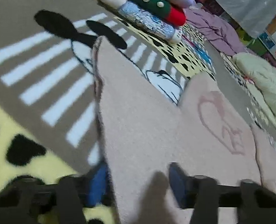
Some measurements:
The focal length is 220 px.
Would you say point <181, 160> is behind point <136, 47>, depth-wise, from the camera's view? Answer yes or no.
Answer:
no
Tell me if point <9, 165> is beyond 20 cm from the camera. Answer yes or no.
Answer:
no
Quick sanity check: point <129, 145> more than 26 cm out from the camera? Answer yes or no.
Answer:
no
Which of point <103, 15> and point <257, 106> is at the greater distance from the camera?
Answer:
point <257, 106>
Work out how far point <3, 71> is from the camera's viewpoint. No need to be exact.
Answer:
14 cm
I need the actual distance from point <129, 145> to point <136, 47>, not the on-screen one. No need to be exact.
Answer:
22 cm
